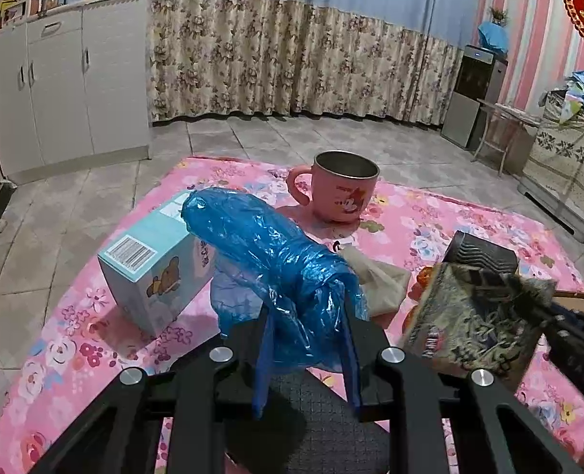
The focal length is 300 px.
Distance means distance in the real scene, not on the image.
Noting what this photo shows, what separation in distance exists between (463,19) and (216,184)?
3.19 metres

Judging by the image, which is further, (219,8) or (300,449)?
(219,8)

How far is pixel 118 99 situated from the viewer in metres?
1.21

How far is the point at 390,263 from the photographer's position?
31.4 centimetres

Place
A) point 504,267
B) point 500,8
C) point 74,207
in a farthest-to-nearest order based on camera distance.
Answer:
point 500,8 → point 74,207 → point 504,267

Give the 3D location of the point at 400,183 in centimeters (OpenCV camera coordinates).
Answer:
(61.2, -30.4, 159.1)

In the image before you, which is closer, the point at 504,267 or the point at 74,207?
the point at 504,267

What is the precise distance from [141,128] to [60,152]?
1.626 ft

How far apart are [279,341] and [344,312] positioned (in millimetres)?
30

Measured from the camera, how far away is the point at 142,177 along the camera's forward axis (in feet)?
4.34

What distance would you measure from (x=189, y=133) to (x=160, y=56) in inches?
23.76

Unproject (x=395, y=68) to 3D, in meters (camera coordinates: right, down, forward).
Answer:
(0.920, -1.521, 2.267)

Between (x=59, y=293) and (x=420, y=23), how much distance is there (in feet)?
10.18

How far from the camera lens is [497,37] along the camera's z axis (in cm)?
179.3

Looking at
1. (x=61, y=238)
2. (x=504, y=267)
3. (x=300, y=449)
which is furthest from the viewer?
(x=61, y=238)

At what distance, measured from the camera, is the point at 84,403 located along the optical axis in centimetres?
14.9

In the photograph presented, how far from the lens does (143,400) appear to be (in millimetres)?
61

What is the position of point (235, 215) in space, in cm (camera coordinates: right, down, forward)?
(-2.7, -1.0, 14.0)

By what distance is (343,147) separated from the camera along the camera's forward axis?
1911 millimetres

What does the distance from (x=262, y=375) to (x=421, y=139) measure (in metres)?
2.73

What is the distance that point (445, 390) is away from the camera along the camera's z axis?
64 mm

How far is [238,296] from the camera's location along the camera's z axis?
0.419 feet

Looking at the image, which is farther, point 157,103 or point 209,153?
point 157,103
